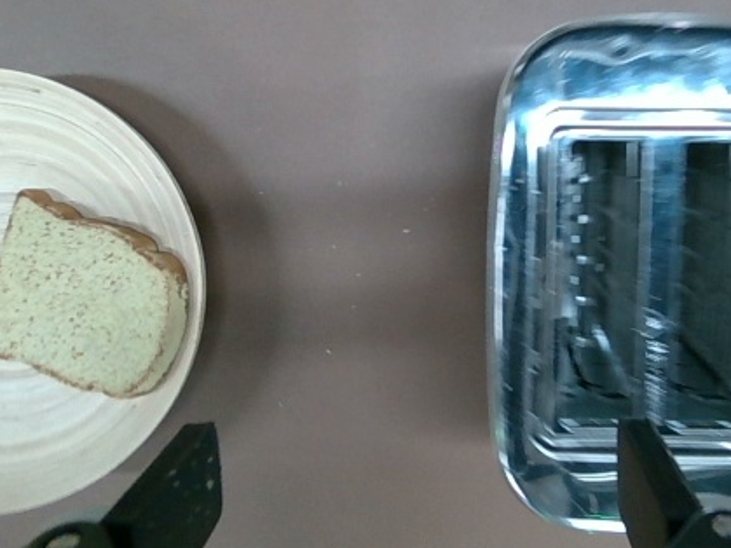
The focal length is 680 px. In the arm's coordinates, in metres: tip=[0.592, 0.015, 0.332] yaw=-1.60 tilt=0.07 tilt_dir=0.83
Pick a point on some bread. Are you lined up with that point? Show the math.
Bread: pixel (84, 304)
Where the gripper would land: (468, 235)
Error right in the picture ≈ -0.276 m
Error up in the picture ≈ -0.045 m
Picture right, in the arm's axes = (cos(yaw), sin(yaw)) = (cos(-1.60), sin(-1.60)) = (-0.029, -1.000)
Picture up, in the arm's axes = (-sin(yaw), cos(yaw)) = (1.000, -0.029)
Move = error right * picture right + error up * picture up = -0.276 * (-0.029, -1.000) + (-0.045) * (1.000, -0.029) = (-0.037, 0.277) m
Goal = tip + move = (0.592, 0.015) + (-0.037, 0.277) = (0.555, 0.292) m
Distance to move = sqrt((-0.037)^2 + 0.277^2) = 0.279 m
Lined up (within 0.02 m)? 0.279 >= 0.02, so no
